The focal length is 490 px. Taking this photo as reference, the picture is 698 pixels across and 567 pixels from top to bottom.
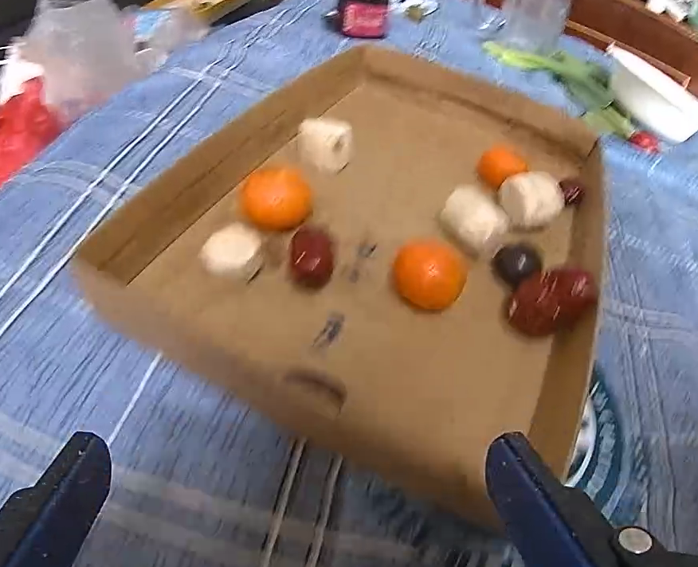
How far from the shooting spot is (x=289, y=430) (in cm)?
17.6

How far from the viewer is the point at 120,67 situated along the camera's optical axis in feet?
2.290

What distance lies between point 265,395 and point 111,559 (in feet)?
0.265

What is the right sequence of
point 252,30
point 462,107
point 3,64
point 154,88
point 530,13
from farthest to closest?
point 3,64 > point 530,13 > point 252,30 > point 462,107 > point 154,88

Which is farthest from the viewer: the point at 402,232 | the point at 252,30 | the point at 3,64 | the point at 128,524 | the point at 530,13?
the point at 3,64

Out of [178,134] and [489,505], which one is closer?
[489,505]

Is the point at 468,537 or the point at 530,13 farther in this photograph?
the point at 530,13

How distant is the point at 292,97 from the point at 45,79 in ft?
1.943

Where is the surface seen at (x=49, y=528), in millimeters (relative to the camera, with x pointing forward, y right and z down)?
(67, -52, 43)

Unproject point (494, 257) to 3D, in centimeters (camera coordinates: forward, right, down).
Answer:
(25.0, 7.7, -1.4)

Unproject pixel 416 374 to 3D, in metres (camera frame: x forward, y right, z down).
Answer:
(0.203, 0.029, 0.038)

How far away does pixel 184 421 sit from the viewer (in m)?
0.173

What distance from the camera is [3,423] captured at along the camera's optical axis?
149 mm

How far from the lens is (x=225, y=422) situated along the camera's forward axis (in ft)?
0.579

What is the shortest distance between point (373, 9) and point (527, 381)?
409 millimetres

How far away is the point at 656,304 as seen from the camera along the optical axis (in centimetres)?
26.5

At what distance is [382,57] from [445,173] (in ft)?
0.415

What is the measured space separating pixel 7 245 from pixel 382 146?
24.0 centimetres

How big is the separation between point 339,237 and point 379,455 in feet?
0.421

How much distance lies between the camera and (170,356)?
18.4 centimetres

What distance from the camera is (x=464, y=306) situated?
233 millimetres

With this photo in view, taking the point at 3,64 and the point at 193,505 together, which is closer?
the point at 193,505

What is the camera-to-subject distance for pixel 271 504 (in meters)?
0.159
